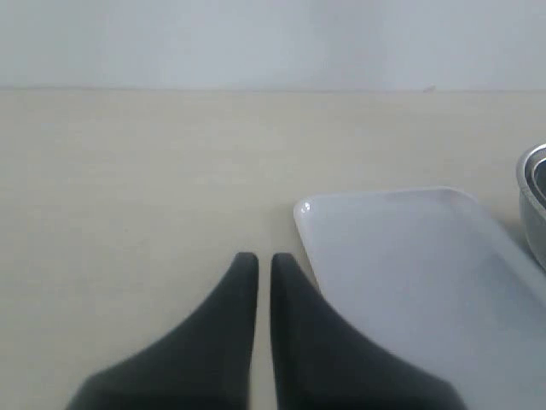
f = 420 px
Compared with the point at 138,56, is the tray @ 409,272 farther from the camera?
No.
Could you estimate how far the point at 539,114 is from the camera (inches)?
Roughly 26 in.
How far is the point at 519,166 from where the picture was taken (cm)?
Roughly 38 cm.
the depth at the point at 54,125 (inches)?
Roughly 21 in.
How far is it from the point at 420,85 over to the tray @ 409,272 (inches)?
Roughly 17 in.
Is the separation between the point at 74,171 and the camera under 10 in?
No.
